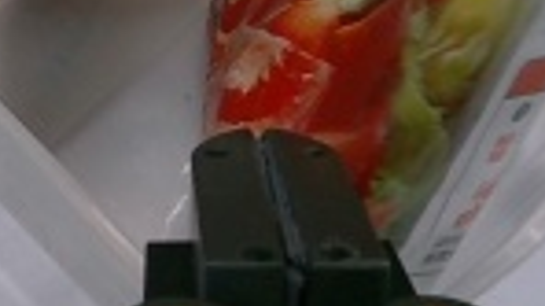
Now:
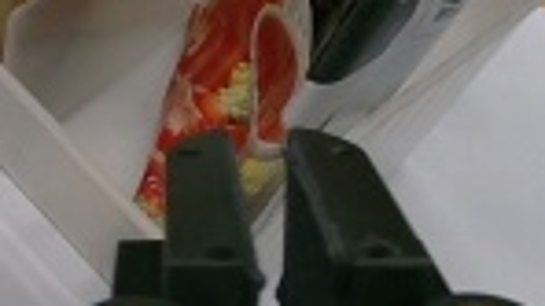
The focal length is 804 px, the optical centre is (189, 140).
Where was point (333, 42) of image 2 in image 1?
moved
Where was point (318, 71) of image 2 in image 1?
moved
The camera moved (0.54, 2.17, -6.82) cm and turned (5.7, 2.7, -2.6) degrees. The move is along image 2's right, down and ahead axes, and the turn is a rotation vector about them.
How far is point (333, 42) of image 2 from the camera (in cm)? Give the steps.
Same point in image 1: it moved, so can't triangulate
Depth: about 15.0 cm
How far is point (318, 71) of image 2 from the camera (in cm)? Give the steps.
Same point in image 1: it moved, so can't triangulate
Depth: about 15.4 cm
